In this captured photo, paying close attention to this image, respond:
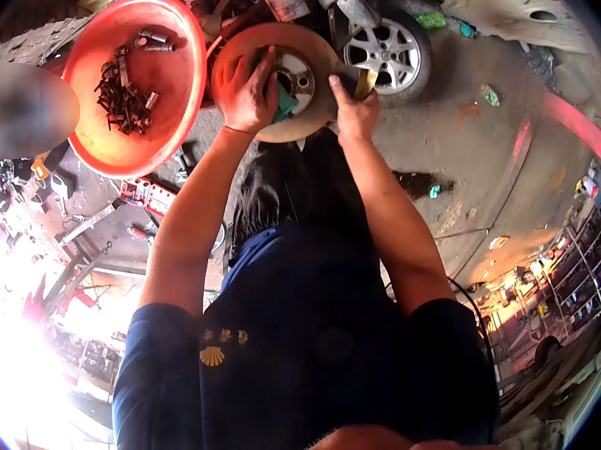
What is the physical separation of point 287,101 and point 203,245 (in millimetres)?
286

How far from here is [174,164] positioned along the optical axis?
1.281 meters

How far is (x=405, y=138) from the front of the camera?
4.004 feet

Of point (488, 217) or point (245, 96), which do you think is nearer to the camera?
point (245, 96)

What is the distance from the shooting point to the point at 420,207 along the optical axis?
1.658m

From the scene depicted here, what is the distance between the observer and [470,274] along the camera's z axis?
97.21 inches

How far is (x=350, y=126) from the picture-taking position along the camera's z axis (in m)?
0.372

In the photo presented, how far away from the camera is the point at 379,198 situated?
1.215 feet

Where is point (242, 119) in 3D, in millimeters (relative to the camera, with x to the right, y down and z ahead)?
(-97, -179, 351)

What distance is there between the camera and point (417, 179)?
1465mm

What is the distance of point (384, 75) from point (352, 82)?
0.737 metres

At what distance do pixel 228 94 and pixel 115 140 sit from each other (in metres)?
0.323

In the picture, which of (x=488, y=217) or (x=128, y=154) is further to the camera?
(x=488, y=217)

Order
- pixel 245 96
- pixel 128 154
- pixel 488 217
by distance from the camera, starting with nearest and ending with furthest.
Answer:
pixel 245 96 < pixel 128 154 < pixel 488 217

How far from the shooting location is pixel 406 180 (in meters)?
1.475

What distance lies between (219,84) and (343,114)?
22.6 cm

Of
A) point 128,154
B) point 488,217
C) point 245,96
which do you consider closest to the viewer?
point 245,96

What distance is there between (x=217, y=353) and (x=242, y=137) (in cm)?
32.9

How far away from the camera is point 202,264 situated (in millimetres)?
336

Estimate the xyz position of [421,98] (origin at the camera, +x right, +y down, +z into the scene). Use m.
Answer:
(0.651, -0.671, 0.969)

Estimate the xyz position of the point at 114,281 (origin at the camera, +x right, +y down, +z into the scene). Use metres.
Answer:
(-2.557, 0.789, 2.351)

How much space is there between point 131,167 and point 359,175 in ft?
1.399
